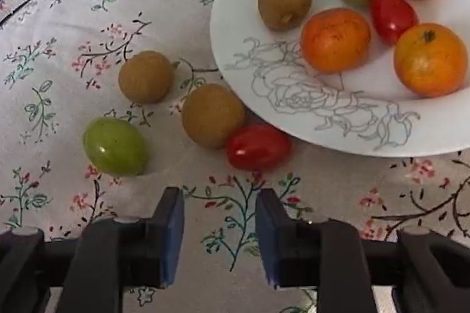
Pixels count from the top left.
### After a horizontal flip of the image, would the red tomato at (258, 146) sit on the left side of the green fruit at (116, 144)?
Yes.

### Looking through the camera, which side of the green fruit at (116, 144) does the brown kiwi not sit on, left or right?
Left.

